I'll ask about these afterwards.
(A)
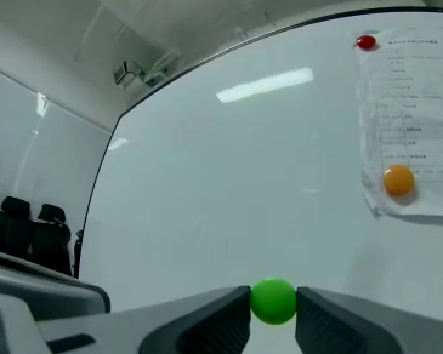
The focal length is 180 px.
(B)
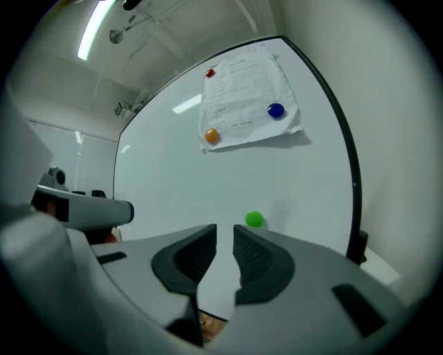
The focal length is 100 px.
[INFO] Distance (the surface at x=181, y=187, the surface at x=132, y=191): 13.8 inches
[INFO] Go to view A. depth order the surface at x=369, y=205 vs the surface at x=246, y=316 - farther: the surface at x=369, y=205
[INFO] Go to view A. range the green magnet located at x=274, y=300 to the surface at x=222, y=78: 15.5 inches
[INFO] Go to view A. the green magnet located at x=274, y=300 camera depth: 3.6 inches
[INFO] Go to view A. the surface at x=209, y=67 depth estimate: 17.1 inches
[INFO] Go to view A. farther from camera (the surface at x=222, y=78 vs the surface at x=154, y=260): the surface at x=222, y=78
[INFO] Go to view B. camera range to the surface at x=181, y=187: 9.5 inches
